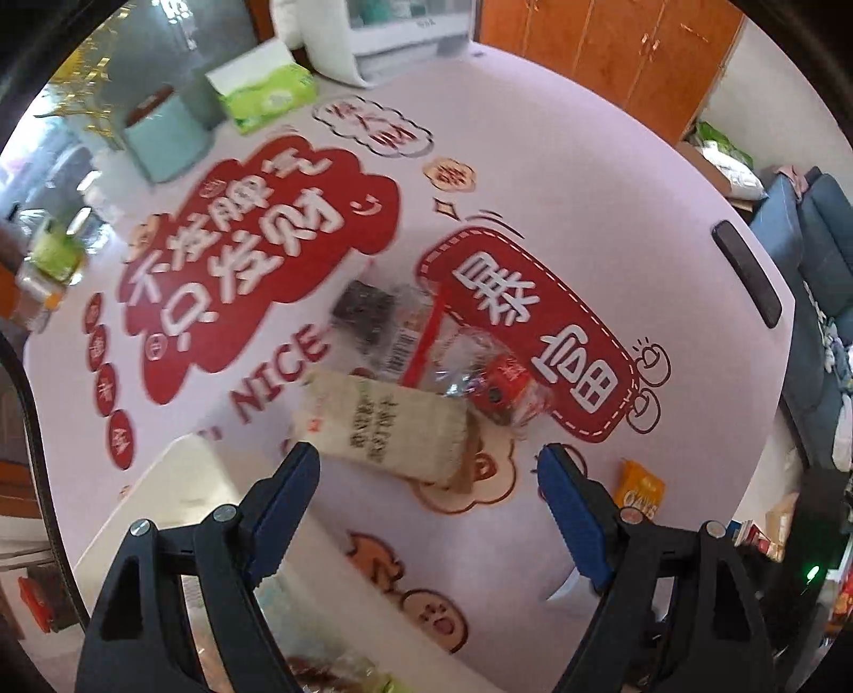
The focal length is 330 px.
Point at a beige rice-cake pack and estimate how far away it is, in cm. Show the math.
Location: (388, 421)
Opposite edges: (298, 407), (467, 448)
Span in pixels = sqrt((467 - 298)^2 + (448 - 407)^2) = 174 px
Real span: about 11.9 cm
Distance = focal length * real span / span in pixels = 330 * 11.9 / 174 = 22.6 cm
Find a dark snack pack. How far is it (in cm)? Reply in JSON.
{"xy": [367, 309], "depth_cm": 23.6}
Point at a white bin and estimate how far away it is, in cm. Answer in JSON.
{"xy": [176, 496], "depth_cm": 16.6}
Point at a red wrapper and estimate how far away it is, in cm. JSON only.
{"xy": [479, 374], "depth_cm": 20.7}
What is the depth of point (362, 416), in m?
0.21
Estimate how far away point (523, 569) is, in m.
0.19
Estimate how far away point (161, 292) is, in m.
0.26
